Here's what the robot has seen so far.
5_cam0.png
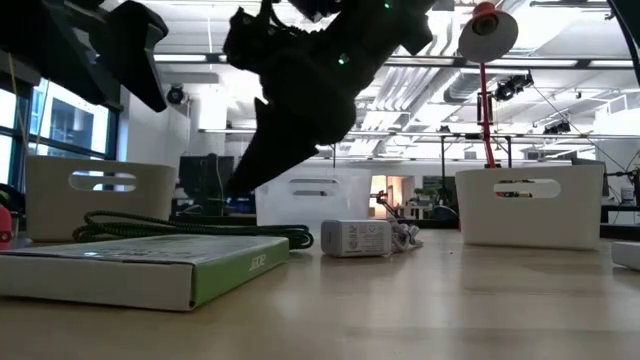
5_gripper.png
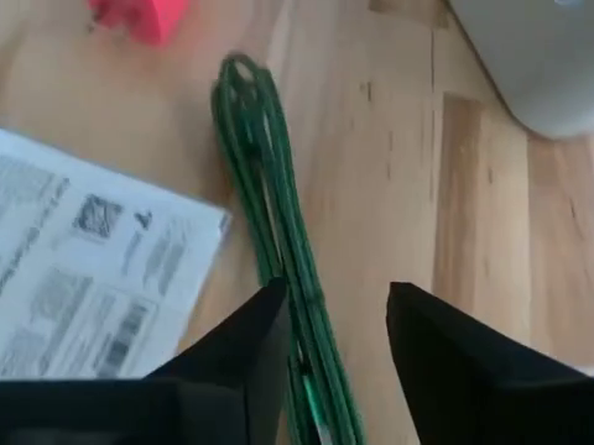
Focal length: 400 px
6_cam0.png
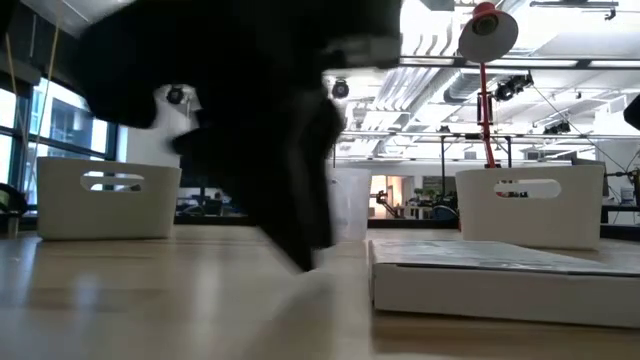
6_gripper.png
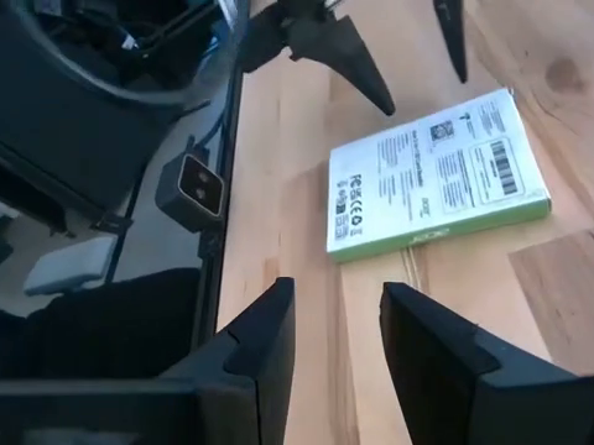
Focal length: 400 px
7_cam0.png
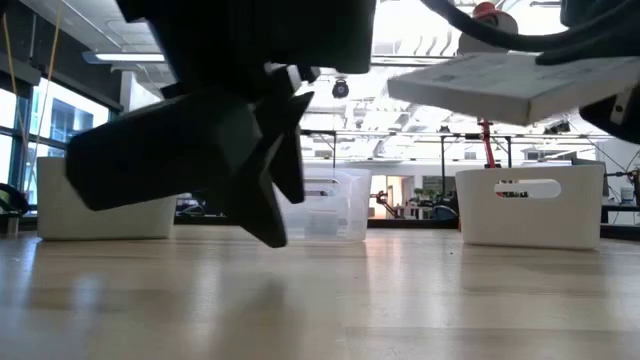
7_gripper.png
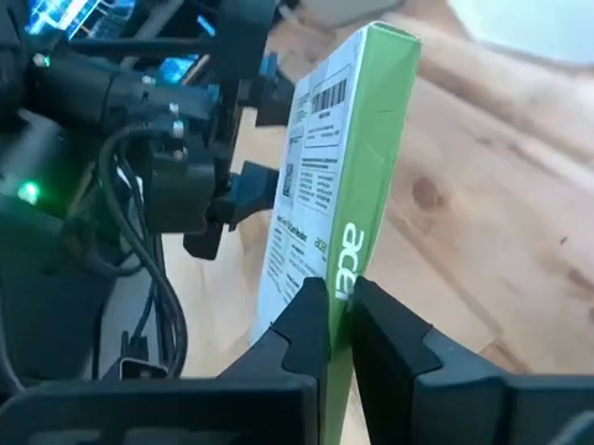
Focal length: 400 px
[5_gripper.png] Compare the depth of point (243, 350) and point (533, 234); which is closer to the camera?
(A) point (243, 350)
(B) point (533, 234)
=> (A) point (243, 350)
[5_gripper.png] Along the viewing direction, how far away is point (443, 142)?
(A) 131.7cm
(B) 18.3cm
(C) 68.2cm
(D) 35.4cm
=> (B) 18.3cm
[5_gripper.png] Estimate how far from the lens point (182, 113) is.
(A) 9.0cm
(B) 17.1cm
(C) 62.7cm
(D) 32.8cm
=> (B) 17.1cm
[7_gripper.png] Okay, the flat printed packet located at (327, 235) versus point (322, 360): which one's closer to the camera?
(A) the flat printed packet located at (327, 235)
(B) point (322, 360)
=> (B) point (322, 360)
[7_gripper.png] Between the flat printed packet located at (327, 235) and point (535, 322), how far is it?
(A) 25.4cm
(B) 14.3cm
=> (B) 14.3cm
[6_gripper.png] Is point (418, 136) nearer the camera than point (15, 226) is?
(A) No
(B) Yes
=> (B) Yes
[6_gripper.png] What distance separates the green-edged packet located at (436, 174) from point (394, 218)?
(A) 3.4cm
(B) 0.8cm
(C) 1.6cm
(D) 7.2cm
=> (A) 3.4cm
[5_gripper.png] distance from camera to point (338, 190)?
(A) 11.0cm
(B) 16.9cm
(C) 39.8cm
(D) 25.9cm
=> (B) 16.9cm
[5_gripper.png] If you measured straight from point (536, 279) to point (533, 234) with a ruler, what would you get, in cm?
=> 2.1cm.
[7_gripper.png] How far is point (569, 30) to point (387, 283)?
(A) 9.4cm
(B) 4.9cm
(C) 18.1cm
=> (C) 18.1cm
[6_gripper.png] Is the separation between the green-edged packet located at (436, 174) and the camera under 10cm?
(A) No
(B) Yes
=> (A) No
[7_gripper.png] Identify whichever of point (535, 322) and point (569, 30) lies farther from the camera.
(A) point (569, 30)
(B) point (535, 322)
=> (A) point (569, 30)
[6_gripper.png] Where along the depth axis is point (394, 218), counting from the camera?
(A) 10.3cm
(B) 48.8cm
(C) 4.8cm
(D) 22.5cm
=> (D) 22.5cm
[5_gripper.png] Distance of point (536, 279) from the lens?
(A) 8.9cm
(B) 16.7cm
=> (B) 16.7cm
